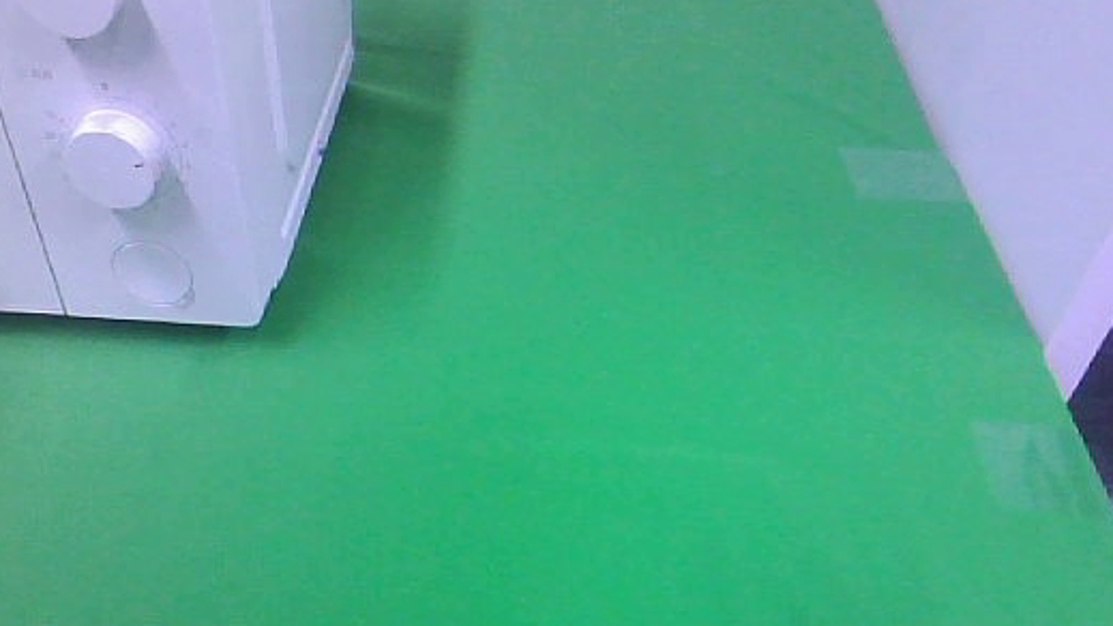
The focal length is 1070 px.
1. So how far away from us is the round button at (155, 273) in this picture, in cm?
48.7
2. How wide is the round button at (155, 273), so I know how far to open the claw, in cm?
3.3
